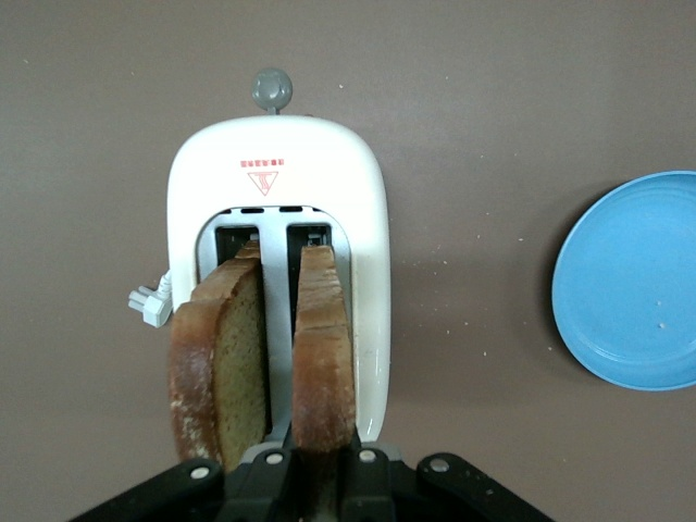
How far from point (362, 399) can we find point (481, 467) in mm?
255

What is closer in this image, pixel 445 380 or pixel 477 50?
pixel 477 50

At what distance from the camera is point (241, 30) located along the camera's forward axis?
36.7 cm

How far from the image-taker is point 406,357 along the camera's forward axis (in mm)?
414

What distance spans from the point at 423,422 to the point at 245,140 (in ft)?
1.075

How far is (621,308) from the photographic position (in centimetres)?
39.1

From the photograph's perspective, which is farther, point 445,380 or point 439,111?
point 445,380

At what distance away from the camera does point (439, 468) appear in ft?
0.359

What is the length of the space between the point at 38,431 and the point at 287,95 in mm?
448

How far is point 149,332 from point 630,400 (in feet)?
1.581

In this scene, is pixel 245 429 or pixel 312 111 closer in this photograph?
pixel 245 429

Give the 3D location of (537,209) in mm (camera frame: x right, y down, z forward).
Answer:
(171, -52, 385)

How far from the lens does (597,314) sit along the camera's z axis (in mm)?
392

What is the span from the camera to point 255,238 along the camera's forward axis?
0.273 m

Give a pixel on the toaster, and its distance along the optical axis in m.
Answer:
(277,173), 0.228 m

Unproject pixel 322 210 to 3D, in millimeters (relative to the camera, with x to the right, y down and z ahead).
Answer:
(-16, -30, 233)

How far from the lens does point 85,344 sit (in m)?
0.423

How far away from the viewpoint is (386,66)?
1.209 ft
